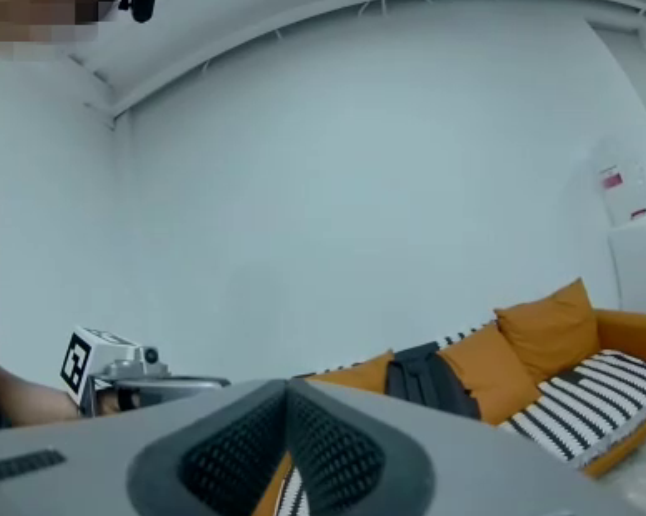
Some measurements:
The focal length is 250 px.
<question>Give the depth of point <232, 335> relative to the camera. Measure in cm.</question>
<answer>Estimated at 125.2 cm.</answer>
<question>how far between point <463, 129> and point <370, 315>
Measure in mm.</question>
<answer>1113 mm</answer>
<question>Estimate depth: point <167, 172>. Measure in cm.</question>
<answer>137.6 cm from the camera.</answer>
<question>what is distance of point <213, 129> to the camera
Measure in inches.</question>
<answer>Close to 53.9 in.</answer>
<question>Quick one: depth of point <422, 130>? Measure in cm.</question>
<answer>Point <422, 130> sits about 124.5 cm away.</answer>
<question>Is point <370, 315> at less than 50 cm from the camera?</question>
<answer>no</answer>
